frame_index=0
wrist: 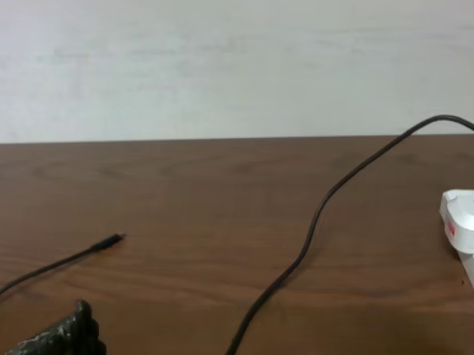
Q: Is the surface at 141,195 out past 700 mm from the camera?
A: No
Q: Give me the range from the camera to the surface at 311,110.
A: 596 mm
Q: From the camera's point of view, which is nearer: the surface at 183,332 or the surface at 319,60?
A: The surface at 183,332
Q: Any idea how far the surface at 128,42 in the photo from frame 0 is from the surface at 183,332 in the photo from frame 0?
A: 453 mm
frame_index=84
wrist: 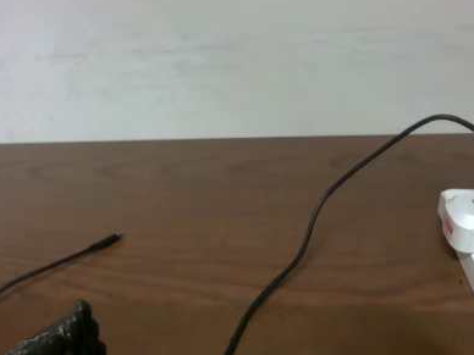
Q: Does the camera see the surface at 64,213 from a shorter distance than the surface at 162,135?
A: Yes
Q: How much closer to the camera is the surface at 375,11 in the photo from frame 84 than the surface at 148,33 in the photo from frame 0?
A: 85 mm
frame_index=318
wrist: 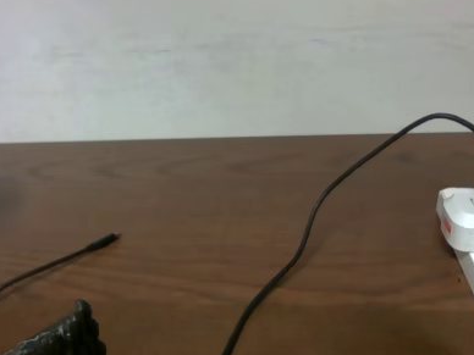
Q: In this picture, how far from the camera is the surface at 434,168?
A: 478 mm
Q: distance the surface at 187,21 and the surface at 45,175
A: 298 mm
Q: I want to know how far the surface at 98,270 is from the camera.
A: 393 mm
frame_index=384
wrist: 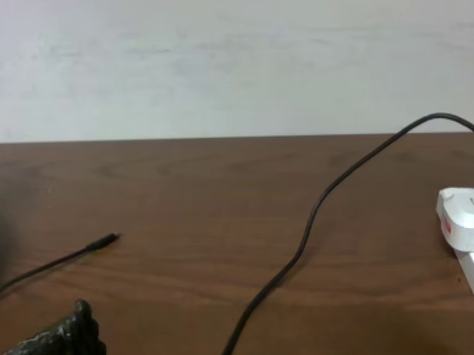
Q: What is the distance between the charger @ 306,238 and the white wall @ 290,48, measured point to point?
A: 300 mm
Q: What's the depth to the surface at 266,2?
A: 540 mm
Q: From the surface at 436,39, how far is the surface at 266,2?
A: 235 mm
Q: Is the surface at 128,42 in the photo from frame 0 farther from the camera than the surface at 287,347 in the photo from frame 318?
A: Yes
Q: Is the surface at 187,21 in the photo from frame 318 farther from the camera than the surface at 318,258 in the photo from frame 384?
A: Yes
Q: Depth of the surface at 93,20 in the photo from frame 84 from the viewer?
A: 607 mm
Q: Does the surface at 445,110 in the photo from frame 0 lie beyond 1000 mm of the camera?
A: No
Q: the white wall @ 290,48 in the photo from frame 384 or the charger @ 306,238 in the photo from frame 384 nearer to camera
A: The charger
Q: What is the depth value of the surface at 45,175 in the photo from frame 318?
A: 602 mm
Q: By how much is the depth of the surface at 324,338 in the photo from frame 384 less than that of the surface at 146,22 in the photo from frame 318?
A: 306 mm
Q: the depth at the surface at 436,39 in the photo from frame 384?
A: 512 mm
